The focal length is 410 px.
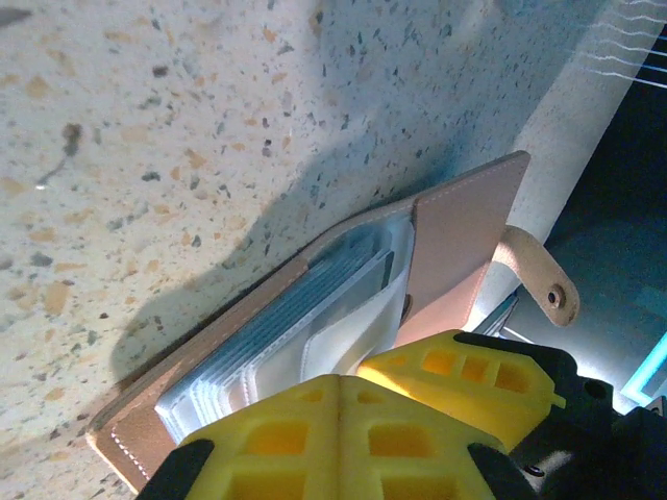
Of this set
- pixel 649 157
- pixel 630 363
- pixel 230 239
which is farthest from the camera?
pixel 630 363

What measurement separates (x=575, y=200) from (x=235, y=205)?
675 mm

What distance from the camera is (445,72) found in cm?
12.2

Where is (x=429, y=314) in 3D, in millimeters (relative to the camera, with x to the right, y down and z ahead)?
(44, 30, 186)

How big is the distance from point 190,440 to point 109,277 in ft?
0.10

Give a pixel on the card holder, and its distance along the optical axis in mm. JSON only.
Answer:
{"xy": [459, 240], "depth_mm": 167}

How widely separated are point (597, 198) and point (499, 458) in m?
0.67

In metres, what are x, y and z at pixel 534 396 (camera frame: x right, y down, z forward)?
(0.060, 0.044, 0.120)

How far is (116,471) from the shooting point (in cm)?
8.6

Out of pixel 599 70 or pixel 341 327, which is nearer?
pixel 341 327

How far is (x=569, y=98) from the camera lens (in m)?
0.28

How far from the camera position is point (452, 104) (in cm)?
13.7

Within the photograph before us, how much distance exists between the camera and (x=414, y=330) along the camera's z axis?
0.18 metres

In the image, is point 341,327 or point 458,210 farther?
point 458,210

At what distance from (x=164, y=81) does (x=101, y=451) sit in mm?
72

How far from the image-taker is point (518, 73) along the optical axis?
6.81 inches

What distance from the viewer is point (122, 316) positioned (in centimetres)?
7.2

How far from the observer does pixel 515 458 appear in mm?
130
